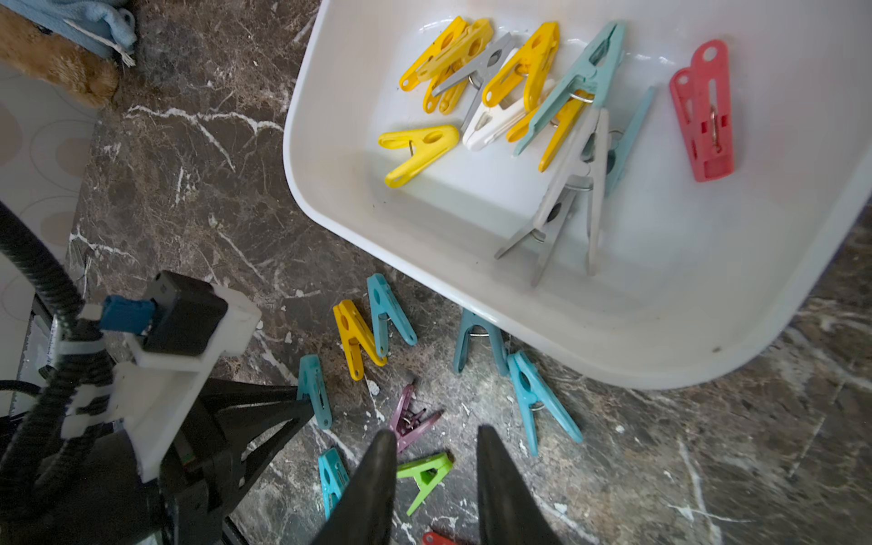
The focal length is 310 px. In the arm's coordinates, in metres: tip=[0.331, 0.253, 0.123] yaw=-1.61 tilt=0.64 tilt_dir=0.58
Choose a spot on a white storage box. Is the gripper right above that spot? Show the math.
White storage box: at (330, 198)
Spot straight below the gripper: (498, 369)
Offset right in the image ≈ -0.102 m
Offset up in the image ≈ 0.097 m
Image right, in the arm's axes = (cos(yaw), sin(yaw)) = (cos(-1.61), sin(-1.61)) = (-0.039, -0.999)
Image up, in the arm's axes = (-sin(yaw), cos(yaw)) = (0.999, -0.039)
Move = offset right × image right + offset up × image up = -0.102 × (-0.039, -0.999) + 0.097 × (0.999, -0.039) = (0.101, 0.098) m
Target = tip + move = (0.331, 0.253) + (0.101, 0.098) = (0.432, 0.351) m
Length of the move = √(0.101² + 0.098²) = 0.141 m
Lined up (within 0.02 m)? 0.141 ≥ 0.02, so no
